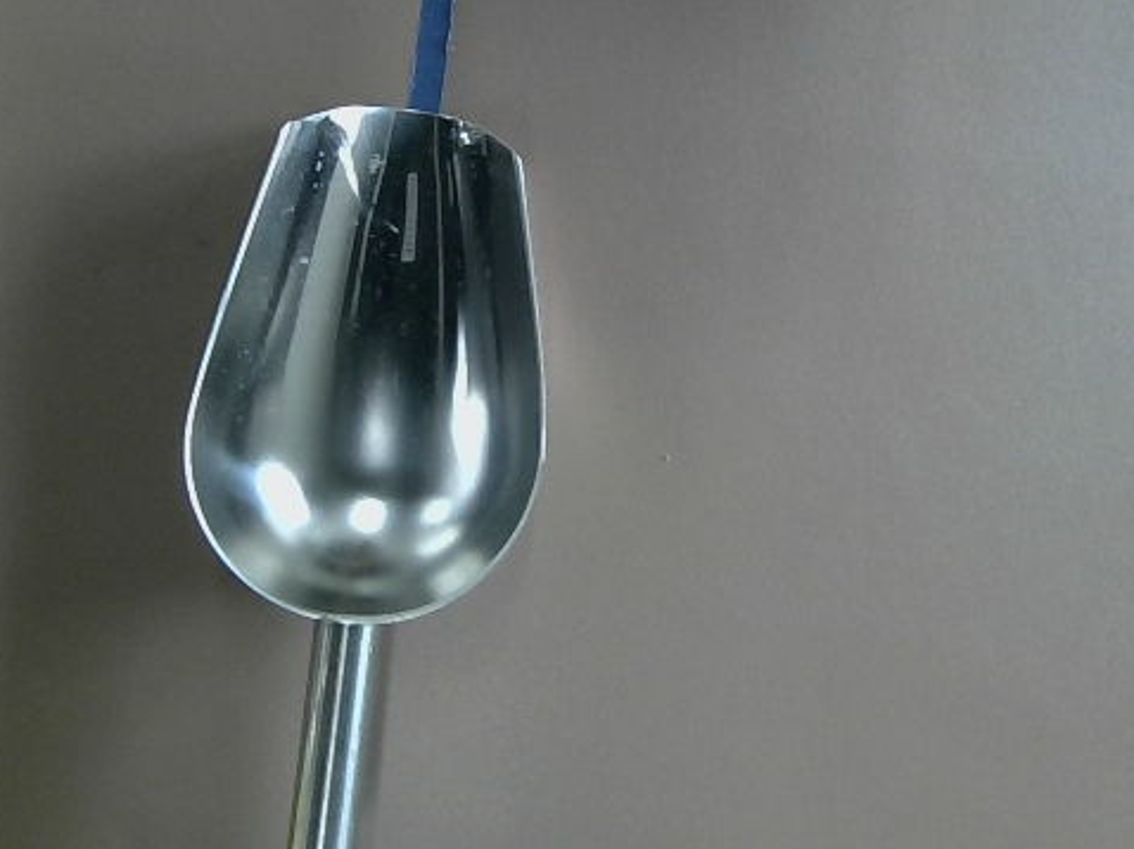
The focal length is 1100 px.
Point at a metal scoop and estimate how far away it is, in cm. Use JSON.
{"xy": [364, 413], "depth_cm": 31.5}
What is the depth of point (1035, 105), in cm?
34.5
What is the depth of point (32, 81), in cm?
33.8
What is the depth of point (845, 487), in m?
0.349
